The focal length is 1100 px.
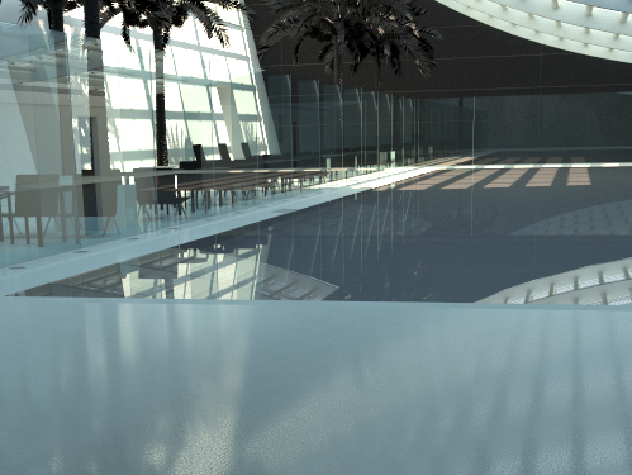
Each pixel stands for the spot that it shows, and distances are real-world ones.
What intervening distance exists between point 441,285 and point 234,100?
11.3m

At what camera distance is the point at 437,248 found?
542 inches

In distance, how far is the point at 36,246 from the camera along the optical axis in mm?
13071

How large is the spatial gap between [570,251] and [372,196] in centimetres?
1252

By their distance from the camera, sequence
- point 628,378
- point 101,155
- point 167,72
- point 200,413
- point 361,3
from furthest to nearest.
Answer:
1. point 361,3
2. point 167,72
3. point 101,155
4. point 628,378
5. point 200,413

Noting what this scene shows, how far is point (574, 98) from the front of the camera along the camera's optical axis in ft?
145

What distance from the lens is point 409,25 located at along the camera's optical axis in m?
36.5

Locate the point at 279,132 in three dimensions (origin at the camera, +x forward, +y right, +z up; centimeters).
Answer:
(2414, -80, 219)

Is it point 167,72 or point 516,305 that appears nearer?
point 516,305

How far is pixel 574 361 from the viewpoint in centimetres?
661

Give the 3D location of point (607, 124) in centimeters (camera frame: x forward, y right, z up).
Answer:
(4404, 1115, 419)

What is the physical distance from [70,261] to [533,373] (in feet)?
25.6

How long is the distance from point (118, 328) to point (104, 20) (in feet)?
68.3

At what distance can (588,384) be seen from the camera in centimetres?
600

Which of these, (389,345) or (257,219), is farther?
(257,219)

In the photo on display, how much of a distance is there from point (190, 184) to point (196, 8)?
36.8ft

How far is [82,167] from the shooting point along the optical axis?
47.3ft

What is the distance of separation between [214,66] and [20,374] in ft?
45.4

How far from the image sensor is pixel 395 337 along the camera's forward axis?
296 inches

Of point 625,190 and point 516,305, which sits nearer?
point 516,305

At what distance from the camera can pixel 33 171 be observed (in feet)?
42.9

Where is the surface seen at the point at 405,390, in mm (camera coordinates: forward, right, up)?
(5915, 485, -824)

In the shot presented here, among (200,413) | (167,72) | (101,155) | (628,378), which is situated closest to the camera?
(200,413)
